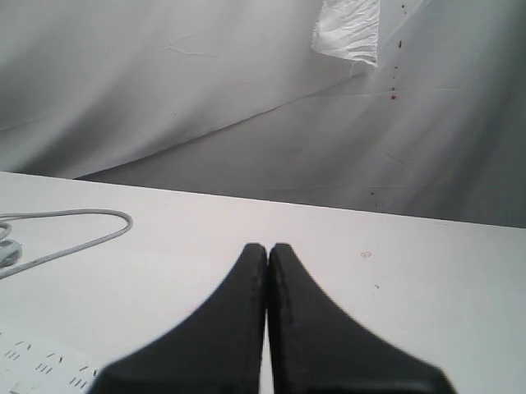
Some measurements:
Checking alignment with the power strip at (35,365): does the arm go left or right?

Left.

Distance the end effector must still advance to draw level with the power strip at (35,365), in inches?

8.2 inches.

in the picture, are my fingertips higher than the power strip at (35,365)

Yes.

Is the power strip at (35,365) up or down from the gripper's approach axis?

Down.

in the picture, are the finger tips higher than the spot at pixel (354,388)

Yes.

